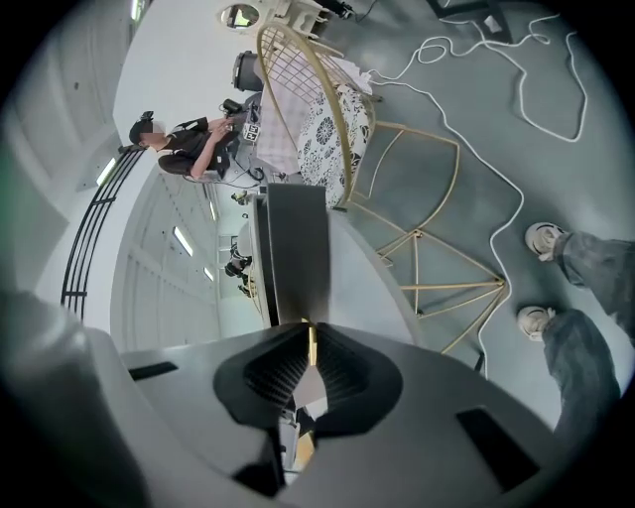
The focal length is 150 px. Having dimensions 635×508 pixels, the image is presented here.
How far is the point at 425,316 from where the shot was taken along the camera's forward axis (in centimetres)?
62.4

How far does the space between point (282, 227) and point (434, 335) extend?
0.919m

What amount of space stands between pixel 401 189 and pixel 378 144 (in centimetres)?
33.2

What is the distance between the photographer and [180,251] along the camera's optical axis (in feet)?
10.316

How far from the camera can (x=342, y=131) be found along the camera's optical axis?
0.188m

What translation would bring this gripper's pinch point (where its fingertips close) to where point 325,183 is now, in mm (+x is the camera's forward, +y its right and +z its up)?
(385, 42, 287)

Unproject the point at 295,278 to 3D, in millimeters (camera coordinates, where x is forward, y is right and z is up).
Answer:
(127, -18, -24)

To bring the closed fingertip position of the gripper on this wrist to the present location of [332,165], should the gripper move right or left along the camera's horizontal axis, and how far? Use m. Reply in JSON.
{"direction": "right", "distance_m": 0.062}

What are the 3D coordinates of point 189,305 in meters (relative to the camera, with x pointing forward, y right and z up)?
(3.254, -3.467, -1.488)

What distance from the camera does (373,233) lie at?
94.8cm

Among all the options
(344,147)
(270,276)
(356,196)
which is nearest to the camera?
(270,276)

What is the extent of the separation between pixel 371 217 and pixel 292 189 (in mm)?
922

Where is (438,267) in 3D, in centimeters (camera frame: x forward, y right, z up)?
(56.4, 54.8, -7.5)

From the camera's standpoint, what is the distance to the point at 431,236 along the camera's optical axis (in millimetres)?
577

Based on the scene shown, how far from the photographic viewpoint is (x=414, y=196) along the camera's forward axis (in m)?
0.629

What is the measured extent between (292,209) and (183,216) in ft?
16.391

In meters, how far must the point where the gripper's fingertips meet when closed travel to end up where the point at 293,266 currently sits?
0.046

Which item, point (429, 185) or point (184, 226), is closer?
point (429, 185)

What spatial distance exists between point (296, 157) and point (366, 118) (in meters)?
0.756

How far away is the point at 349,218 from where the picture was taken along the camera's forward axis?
3.799 ft

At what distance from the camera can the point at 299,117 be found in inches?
25.85

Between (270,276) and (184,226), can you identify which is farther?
(184,226)

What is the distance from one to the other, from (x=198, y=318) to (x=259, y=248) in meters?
5.424

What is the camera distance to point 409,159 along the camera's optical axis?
0.602m

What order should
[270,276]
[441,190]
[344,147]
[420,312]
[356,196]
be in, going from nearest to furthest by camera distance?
[270,276]
[344,147]
[441,190]
[420,312]
[356,196]

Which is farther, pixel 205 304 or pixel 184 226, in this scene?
pixel 205 304

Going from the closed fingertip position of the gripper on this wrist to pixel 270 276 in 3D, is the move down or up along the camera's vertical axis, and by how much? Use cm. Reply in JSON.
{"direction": "up", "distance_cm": 2.5}
